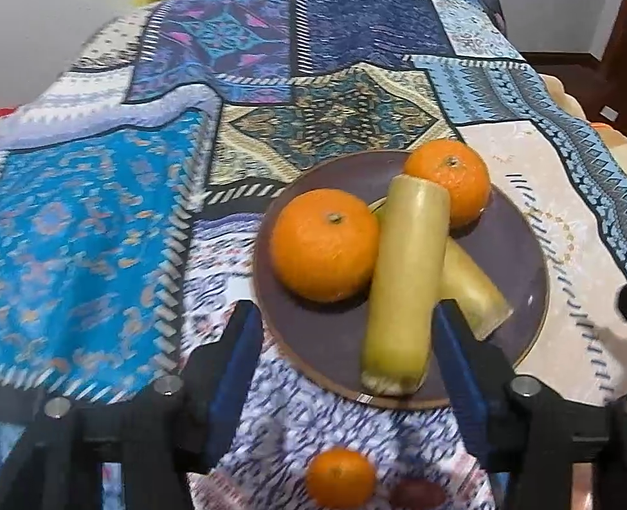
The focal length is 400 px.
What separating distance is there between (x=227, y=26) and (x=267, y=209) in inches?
12.68

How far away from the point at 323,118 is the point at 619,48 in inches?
82.64

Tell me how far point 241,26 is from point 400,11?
0.225 m

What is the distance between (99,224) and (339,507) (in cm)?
23.7

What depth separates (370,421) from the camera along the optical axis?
20.3cm

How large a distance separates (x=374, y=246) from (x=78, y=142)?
306 mm

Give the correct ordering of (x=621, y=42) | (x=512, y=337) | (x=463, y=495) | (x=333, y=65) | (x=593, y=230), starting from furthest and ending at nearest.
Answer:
(x=621, y=42) > (x=333, y=65) > (x=593, y=230) > (x=512, y=337) > (x=463, y=495)

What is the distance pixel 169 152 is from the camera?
31.0 centimetres

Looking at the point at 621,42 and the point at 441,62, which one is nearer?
the point at 441,62

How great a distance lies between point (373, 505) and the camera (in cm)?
17.4

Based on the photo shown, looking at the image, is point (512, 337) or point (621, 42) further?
point (621, 42)

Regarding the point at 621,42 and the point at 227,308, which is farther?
the point at 621,42

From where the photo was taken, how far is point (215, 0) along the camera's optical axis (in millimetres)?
475

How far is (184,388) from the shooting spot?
82 millimetres

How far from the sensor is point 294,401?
0.675 ft

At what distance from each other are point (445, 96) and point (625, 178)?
0.725 ft

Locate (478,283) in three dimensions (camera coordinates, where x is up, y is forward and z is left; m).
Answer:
(-0.018, 0.210, -0.093)

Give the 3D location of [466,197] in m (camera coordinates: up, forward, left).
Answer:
(0.036, 0.241, -0.099)

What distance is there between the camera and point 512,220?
26.2 cm

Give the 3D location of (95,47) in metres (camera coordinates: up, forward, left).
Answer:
(0.247, 0.393, 0.283)

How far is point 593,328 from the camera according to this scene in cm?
22.8

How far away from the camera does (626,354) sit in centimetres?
21.5

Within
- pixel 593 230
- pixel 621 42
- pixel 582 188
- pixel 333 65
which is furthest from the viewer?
pixel 621 42
